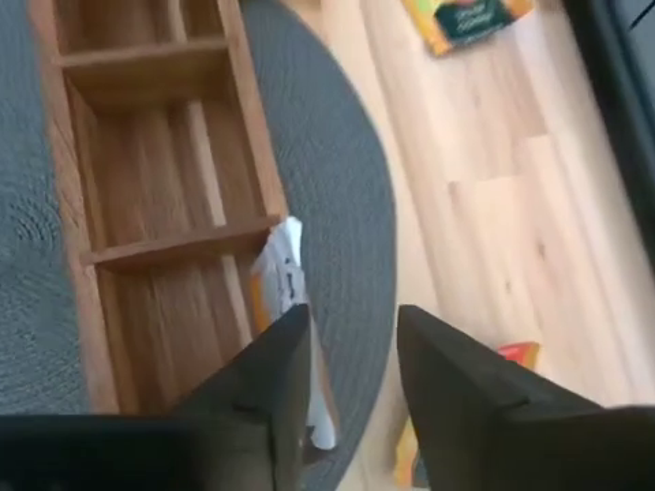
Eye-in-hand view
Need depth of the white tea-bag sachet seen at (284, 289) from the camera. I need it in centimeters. 13.1 cm
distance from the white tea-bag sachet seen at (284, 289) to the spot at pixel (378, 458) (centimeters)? 11.7 cm
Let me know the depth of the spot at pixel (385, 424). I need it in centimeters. 20.6 cm
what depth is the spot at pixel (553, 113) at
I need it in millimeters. 261 mm
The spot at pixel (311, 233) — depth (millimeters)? 217 mm
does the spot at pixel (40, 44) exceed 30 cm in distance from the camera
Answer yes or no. No
